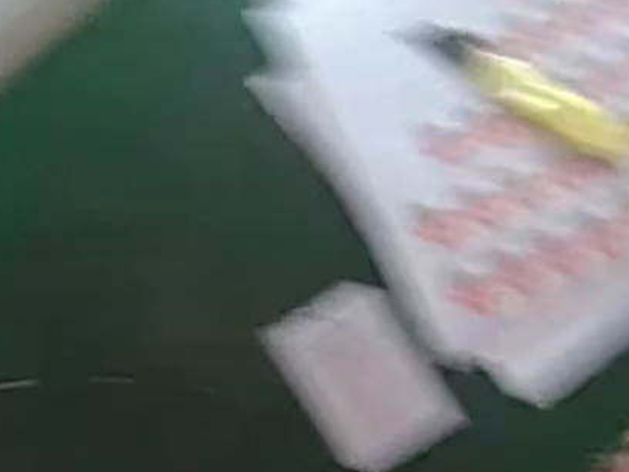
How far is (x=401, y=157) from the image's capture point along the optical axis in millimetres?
536

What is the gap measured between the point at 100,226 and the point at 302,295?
9.9cm

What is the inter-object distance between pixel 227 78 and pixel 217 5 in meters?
0.037

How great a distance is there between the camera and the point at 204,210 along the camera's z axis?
0.530m

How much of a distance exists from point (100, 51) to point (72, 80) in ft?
0.064

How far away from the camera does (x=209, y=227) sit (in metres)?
0.529

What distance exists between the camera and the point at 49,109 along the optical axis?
1.690ft

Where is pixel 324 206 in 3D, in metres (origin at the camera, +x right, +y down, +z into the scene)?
(0.004, -0.014, 0.539)

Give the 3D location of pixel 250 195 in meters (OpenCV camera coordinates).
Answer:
(-0.030, -0.019, 0.534)

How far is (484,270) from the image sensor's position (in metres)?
0.535

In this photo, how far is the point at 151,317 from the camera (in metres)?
0.519

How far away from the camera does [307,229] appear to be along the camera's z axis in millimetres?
536

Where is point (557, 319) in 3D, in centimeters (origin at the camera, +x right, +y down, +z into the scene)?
(10.8, 3.7, 53.5)

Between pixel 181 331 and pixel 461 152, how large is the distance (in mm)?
155

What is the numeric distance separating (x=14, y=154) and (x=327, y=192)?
0.149 metres

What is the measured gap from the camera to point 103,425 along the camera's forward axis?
1.675ft

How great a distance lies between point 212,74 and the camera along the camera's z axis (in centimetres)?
53.7

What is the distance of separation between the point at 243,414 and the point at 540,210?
16.7 cm
